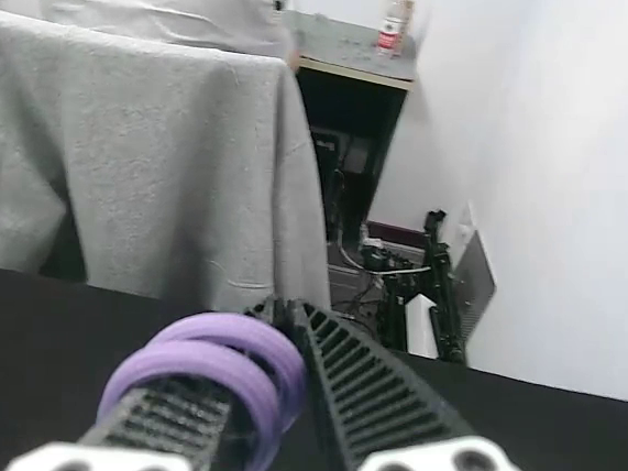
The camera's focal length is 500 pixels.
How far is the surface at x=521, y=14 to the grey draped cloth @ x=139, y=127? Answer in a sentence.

They're about 126.6 cm apart.

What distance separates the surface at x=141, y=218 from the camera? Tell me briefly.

64.9 cm or so.

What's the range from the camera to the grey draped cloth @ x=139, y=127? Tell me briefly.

59.7 cm, roughly.

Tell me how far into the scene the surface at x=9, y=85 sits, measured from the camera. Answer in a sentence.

The surface at x=9, y=85 sits about 58.3 cm away.

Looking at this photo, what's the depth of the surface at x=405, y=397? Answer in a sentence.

I'd say 9.5 cm.

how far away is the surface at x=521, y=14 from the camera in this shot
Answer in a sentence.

That's 142.4 cm.

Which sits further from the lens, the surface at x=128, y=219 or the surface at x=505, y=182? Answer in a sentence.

The surface at x=505, y=182 is farther.

